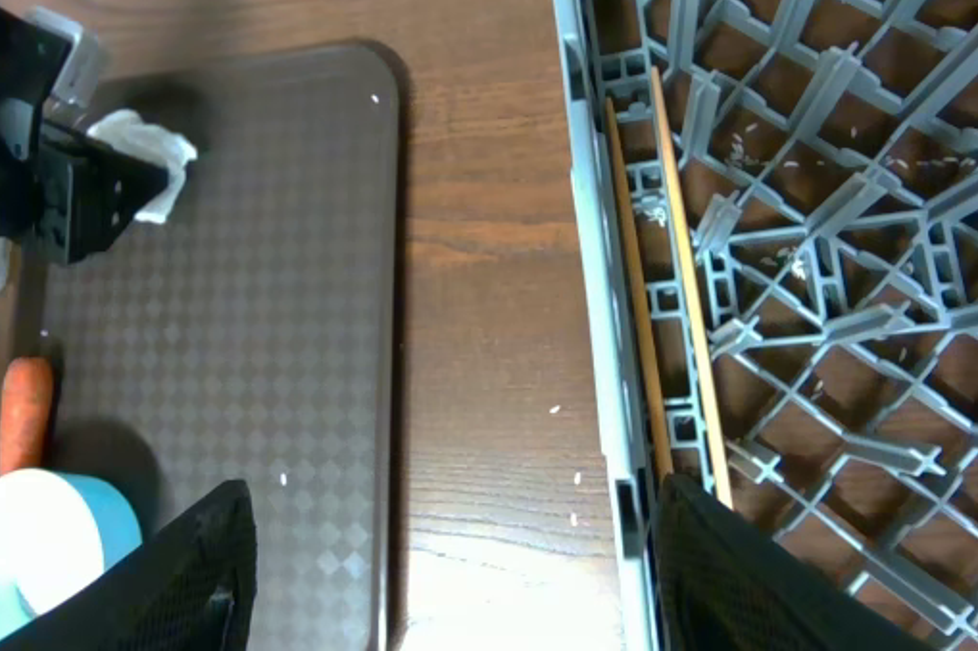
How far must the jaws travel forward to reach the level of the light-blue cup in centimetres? 23.9 centimeters or so.
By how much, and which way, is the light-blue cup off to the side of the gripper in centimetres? It's 27.6 centimeters left.
